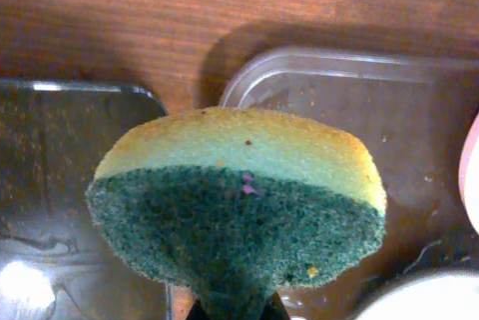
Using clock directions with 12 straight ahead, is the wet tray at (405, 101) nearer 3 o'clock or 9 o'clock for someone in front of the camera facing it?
9 o'clock.
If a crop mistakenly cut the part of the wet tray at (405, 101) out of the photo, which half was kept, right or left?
Left.
